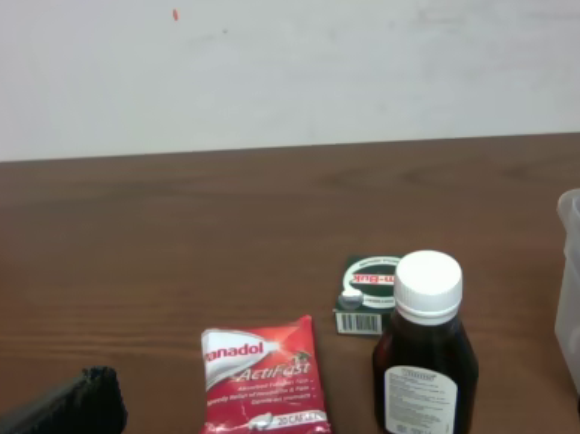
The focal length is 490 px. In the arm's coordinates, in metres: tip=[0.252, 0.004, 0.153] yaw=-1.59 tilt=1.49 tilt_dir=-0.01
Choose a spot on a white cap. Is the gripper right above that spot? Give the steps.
White cap: at (427, 270)
Where the gripper would land: below the image
Error right in the image ≈ 0.036 m
Error up in the image ≈ 0.108 m
Image right, in the arm's axes = (cos(yaw), sin(yaw)) = (cos(-1.59), sin(-1.59)) = (-0.019, -1.000)
Image up, in the arm's axes = (-sin(yaw), cos(yaw)) = (1.000, -0.019)
Move = error right × image right + error up × image up = 0.036 × (-0.019, -1.000) + 0.108 × (1.000, -0.019) = (0.107, -0.038) m
Goal = tip + move = (0.252, 0.004) + (0.107, -0.038) = (0.359, -0.034) m
Length of the move = √(0.107² + (-0.038)²) = 0.114 m
Lined up (within 0.02 m)? 0.114 ≥ 0.02, so no
